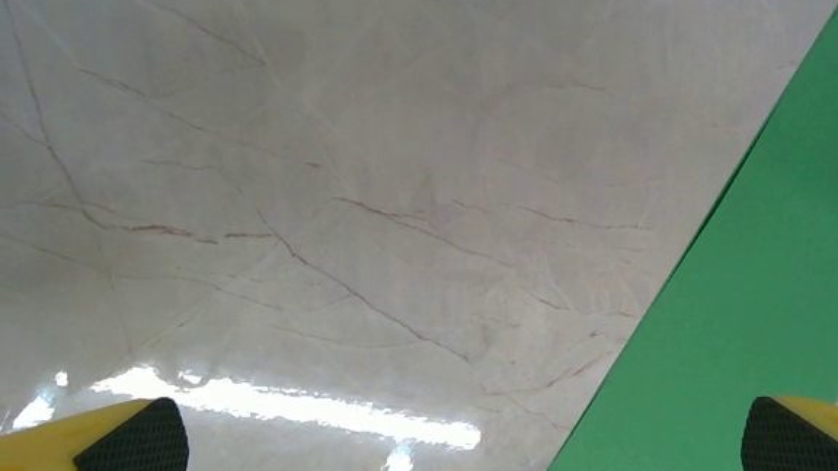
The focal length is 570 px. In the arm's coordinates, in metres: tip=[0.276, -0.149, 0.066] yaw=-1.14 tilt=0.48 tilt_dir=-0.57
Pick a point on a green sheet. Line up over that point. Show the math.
Green sheet: pixel (800, 262)
Going straight down, the gripper lands at: (378, 321)
Offset right in the image ≈ 0.143 m
Offset up in the image ≈ -0.001 m
Image right, in the arm's axes = (cos(yaw), sin(yaw)) = (cos(-1.14), sin(-1.14)) = (0.418, -0.909)
Image up, in the arm's axes = (-sin(yaw), cos(yaw)) = (0.909, 0.418)
Move = offset right × image right + offset up × image up = 0.143 × (0.418, -0.909) + (-0.001) × (0.909, 0.418) = (0.059, -0.130) m
Target = tip + move = (0.276, -0.149) + (0.059, -0.130) = (0.335, -0.279) m
Distance to move = √(0.059² + (-0.130)²) = 0.143 m
Already lined up (within 0.02 m)? 0.143 ≥ 0.02, so no
